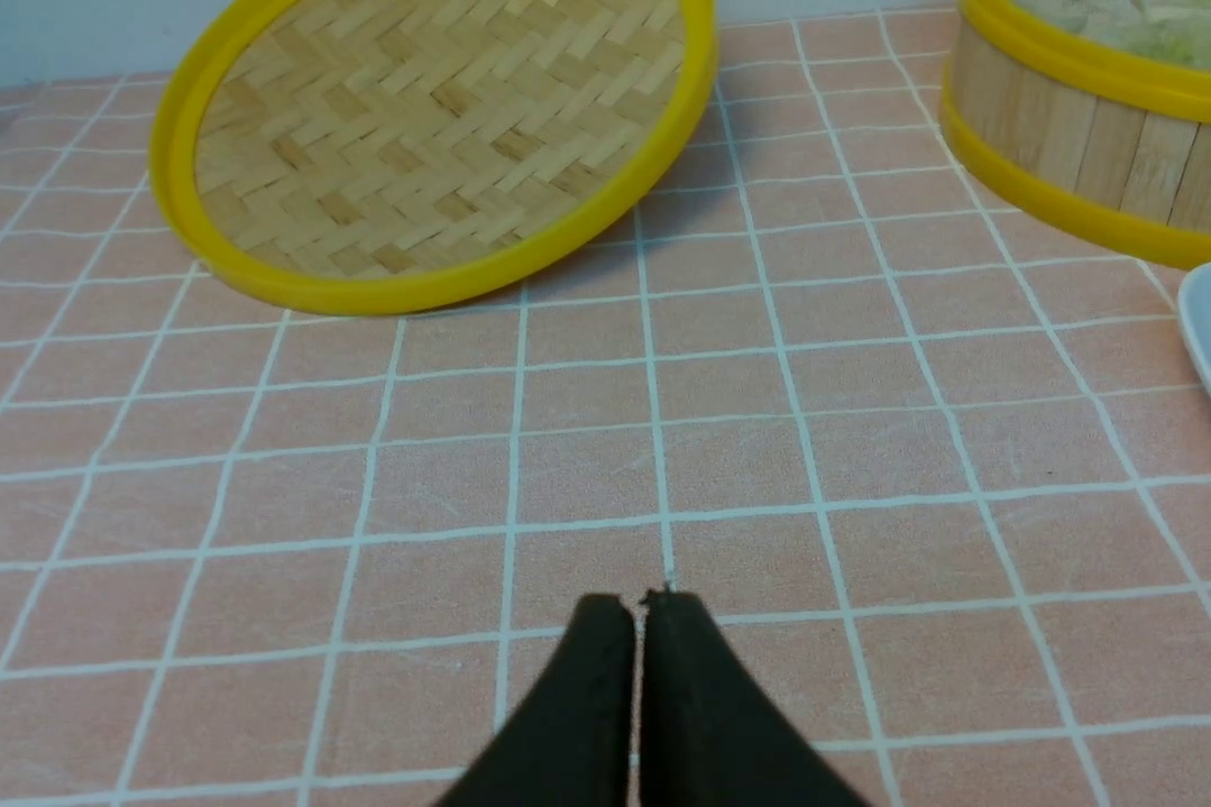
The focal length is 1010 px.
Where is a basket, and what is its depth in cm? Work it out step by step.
Location: (1128, 167)
Endpoints: (1110, 246), (1160, 64)
Size in pixels = √((1160 − 1110)² + (246 − 64)²) = 189 px
Physical size ≈ 7.0 cm
Distance from the camera = focal length × physical size / size in pixels = 1010 × 7.0 / 189 = 37.4 cm
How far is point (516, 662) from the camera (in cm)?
27.4
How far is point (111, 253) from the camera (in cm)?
44.1
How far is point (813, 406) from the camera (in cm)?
34.2
